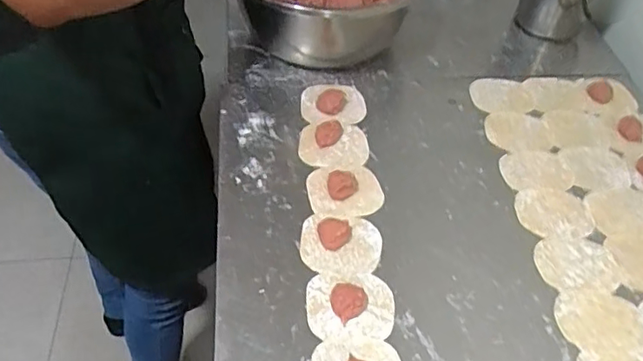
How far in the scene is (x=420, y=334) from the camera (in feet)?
1.762

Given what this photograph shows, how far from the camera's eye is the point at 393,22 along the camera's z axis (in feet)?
2.418

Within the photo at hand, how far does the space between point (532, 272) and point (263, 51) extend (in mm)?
460

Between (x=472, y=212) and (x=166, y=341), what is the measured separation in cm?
63.5

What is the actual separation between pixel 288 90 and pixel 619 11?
52.3cm

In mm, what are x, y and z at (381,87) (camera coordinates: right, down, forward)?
(82, -127, 762)

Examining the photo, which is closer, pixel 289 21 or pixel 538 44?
pixel 289 21

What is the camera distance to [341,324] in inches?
21.13

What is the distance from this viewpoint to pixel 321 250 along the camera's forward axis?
1.938 feet

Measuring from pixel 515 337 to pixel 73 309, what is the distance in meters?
1.166

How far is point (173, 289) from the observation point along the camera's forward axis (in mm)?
926

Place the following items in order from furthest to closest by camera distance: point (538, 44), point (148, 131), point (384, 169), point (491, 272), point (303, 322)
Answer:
point (538, 44) → point (148, 131) → point (384, 169) → point (491, 272) → point (303, 322)

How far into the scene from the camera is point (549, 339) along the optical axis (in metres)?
0.543

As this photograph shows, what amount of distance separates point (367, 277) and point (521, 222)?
7.77 inches

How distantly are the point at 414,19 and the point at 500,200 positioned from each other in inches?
14.35

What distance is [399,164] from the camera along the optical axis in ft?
2.236

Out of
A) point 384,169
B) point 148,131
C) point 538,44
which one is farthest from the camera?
point 538,44

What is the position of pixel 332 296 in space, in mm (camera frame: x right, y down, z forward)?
(11, 115, 556)

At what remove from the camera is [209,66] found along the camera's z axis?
0.871m

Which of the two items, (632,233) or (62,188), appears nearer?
(632,233)

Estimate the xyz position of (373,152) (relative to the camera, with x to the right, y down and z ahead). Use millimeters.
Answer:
(63, -35, 686)

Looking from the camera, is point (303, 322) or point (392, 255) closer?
point (303, 322)

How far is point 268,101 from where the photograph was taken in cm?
73.2
